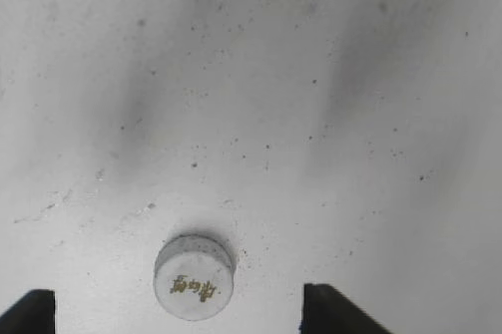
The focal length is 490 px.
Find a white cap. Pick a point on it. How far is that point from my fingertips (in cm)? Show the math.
Where the fingertips would meet: pixel (180, 323), depth ≈ 12.1 cm
White cap: pixel (195, 268), depth ≈ 16.4 cm
Ahead = object depth - fingertip depth = 16.4 - 12.1 = 4.3 cm
Right of the fingertips ≈ 0.5 cm
Down from the fingertips ≈ -0.9 cm
Total distance = sqrt(ahead^2 + right^2 + down^2) = sqrt(4.3^2 + 0.5^2 + (-0.9)^2) = 4.4 cm
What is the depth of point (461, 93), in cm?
14.8
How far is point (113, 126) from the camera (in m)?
0.160
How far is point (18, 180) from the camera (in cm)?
17.0
